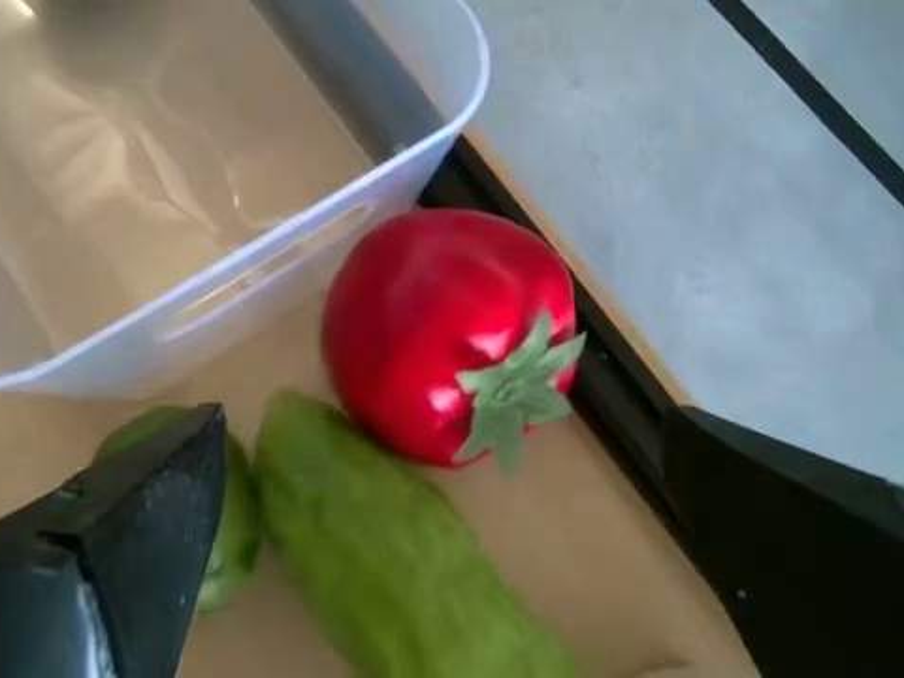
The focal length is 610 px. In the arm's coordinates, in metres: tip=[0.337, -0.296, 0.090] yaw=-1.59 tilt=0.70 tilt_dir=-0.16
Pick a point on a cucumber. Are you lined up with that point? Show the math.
Cucumber: at (417, 609)
Going straight down, the gripper lands at: (412, 475)
Error right in the picture ≈ 0.001 m
Error up in the picture ≈ -0.031 m
Picture right, in the arm's axes = (cos(yaw), sin(yaw)) = (cos(-1.59), sin(-1.59)) = (-0.019, -1.000)
Picture up, in the arm's axes = (-sin(yaw), cos(yaw)) = (1.000, -0.019)
Move = error right × picture right + error up × picture up = 0.001 × (-0.019, -1.000) + (-0.031) × (1.000, -0.019) = (-0.031, 0.000) m
New position = tip + move = (0.337, -0.296) + (-0.031, 0.000) = (0.306, -0.296) m
Length of the move = √((-0.031)² + 0.000²) = 0.031 m
Lined up (within 0.02 m)? 0.031 ≥ 0.02, so no
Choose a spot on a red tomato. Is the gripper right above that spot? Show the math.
Red tomato: at (451, 341)
Going straight down, the gripper lands at: (412, 475)
Error right in the picture ≈ 0.005 m
Error up in the picture ≈ 0.028 m
Picture right, in the arm's axes = (cos(yaw), sin(yaw)) = (cos(-1.59), sin(-1.59)) = (-0.019, -1.000)
Picture up, in the arm's axes = (-sin(yaw), cos(yaw)) = (1.000, -0.019)
Move = error right × picture right + error up × picture up = 0.005 × (-0.019, -1.000) + 0.028 × (1.000, -0.019) = (0.028, -0.006) m
New position = tip + move = (0.337, -0.296) + (0.028, -0.006) = (0.365, -0.302) m
Length of the move = √(0.028² + (-0.006)²) = 0.029 m
Lined up (within 0.02 m)? 0.029 ≥ 0.02, so no
